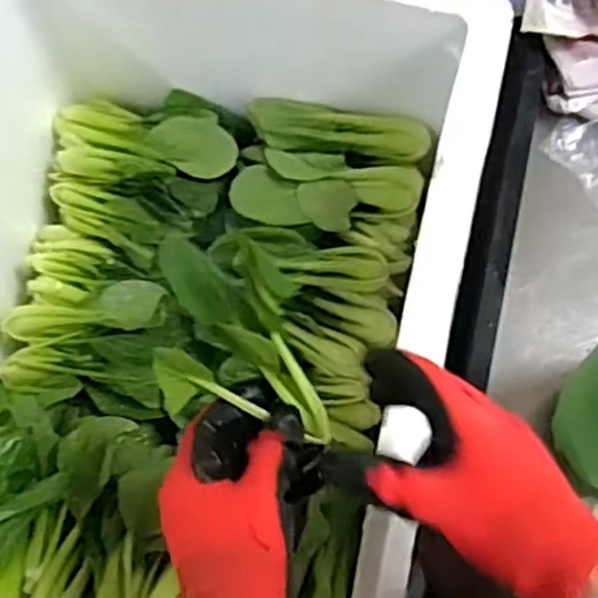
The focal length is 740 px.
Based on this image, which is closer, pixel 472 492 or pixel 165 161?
pixel 472 492

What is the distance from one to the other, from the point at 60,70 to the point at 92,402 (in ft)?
1.07

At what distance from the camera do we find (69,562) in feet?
1.82

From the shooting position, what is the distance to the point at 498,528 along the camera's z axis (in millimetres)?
306

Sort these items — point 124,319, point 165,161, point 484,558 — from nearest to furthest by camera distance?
point 484,558 → point 124,319 → point 165,161

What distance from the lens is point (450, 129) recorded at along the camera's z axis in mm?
559

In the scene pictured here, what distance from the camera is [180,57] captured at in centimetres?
75.7

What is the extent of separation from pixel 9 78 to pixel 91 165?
9.6 centimetres

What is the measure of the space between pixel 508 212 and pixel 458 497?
409 mm

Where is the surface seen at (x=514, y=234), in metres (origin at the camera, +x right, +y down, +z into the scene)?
(0.196, -0.054, 0.675)

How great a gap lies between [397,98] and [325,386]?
0.26 metres

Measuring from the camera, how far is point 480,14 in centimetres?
60.3

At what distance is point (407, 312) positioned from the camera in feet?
1.67

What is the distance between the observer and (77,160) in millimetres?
763

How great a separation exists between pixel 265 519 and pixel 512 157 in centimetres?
46.5

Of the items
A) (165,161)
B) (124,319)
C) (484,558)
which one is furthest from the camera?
(165,161)

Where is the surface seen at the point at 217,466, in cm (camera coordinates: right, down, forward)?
(-4.2, 9.0, 38.4)

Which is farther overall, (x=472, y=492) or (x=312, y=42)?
(x=312, y=42)

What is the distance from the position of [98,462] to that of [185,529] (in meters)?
0.26

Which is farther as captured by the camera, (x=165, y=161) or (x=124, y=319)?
(x=165, y=161)

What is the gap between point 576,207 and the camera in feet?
2.31

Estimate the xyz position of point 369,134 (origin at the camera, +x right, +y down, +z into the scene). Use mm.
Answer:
(69, -147, 729)

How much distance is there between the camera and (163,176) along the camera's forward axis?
0.74 m
